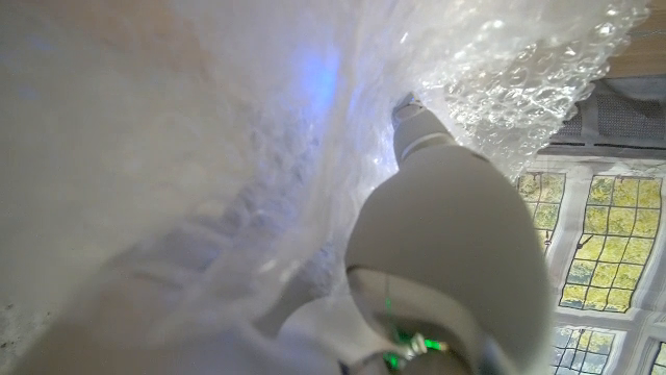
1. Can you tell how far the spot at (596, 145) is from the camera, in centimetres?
Depth: 56.3 centimetres.
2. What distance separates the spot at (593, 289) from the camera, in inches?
Roughly 24.4 inches from the viewpoint.
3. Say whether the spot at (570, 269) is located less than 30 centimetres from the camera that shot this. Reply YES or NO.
NO
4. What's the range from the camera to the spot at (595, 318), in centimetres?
The depth is 64.0 centimetres.
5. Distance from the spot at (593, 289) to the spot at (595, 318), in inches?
3.5 inches or so.
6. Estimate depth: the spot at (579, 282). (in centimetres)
Roughly 62.3 centimetres.
